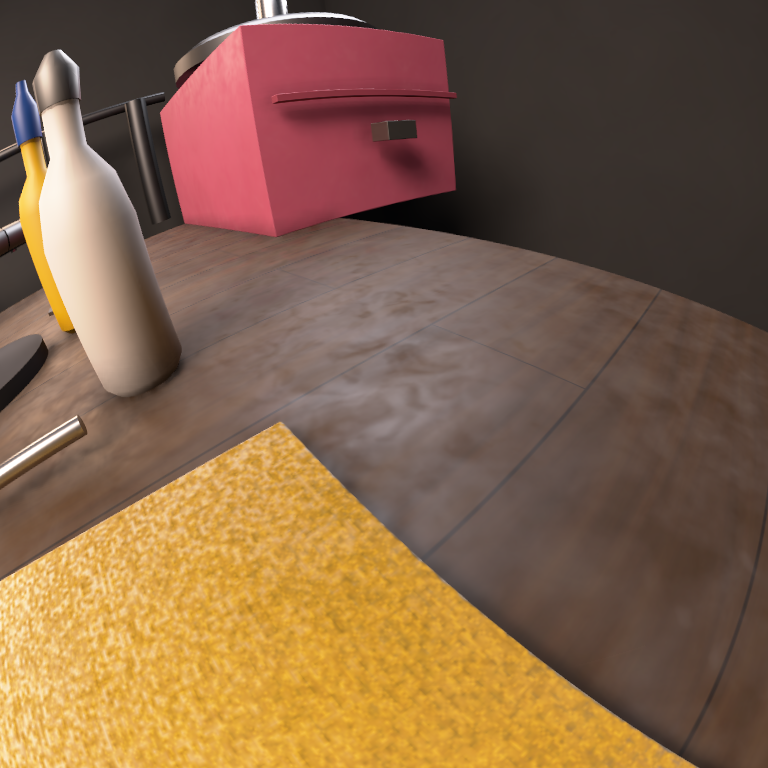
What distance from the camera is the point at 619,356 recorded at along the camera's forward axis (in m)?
0.255

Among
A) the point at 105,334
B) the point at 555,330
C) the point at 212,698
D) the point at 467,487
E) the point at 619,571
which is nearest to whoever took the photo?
the point at 212,698

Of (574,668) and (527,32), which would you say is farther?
(527,32)

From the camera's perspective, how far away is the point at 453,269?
0.423 m

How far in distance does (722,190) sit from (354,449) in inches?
62.33

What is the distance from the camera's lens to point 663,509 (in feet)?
0.490

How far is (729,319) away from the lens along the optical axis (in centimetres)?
28.7

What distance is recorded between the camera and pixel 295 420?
0.237 metres

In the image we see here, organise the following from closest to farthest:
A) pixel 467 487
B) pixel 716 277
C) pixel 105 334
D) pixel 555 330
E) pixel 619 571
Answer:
pixel 619 571
pixel 467 487
pixel 105 334
pixel 555 330
pixel 716 277

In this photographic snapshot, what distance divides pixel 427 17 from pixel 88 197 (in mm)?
2098

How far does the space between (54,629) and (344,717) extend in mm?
145

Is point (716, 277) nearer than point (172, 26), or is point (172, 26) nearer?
point (716, 277)

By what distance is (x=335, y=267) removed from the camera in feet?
1.545

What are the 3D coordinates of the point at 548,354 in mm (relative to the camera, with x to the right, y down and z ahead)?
(121, -22, 267)

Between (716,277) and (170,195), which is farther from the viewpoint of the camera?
(170,195)

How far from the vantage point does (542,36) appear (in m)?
1.042

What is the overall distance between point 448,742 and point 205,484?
0.165 metres

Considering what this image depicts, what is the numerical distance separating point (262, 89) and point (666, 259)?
1.506 m

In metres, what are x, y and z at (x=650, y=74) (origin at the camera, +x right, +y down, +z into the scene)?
(0.974, -1.132, 0.844)

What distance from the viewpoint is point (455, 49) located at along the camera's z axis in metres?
1.350

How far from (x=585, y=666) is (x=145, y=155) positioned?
1937mm

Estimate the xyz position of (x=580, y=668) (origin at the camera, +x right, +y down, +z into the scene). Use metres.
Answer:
(0.072, 0.105, 0.102)

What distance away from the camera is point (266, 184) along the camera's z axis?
609 mm
